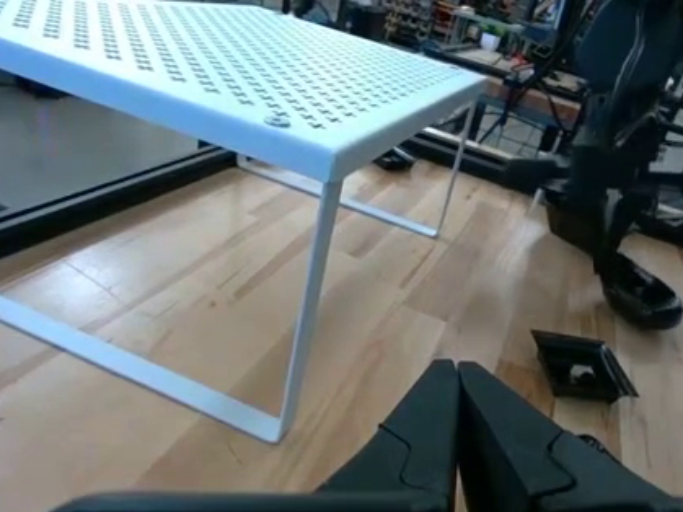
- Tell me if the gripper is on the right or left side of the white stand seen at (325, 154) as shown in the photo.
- right
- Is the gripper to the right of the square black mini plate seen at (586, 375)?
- no
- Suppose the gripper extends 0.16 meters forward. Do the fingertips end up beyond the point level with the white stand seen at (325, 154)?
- yes
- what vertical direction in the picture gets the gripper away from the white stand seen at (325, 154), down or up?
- down
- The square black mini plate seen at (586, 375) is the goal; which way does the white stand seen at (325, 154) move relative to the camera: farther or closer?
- farther
